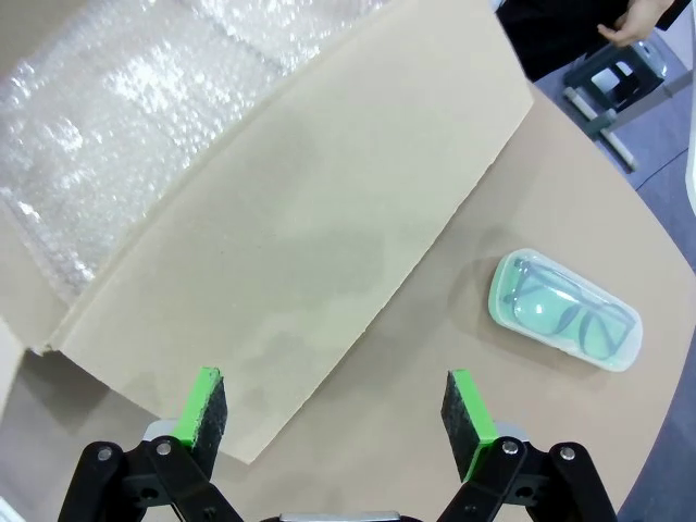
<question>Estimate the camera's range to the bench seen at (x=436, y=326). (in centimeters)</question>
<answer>The bench seen at (x=436, y=326) sits 27.0cm from the camera.</answer>
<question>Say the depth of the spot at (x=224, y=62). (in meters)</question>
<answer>From where the picture was taken, the spot at (x=224, y=62) is about 0.256m away.</answer>
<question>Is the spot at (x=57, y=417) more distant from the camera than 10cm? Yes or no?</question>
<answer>Yes.</answer>
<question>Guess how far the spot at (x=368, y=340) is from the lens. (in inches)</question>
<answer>Measured from the camera, the spot at (x=368, y=340) is 10.3in away.</answer>
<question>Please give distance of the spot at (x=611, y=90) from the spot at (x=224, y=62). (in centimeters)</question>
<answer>The spot at (x=224, y=62) lies at a distance from the spot at (x=611, y=90) of about 171.0cm.</answer>
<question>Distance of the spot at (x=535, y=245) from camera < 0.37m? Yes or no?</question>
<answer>Yes.</answer>
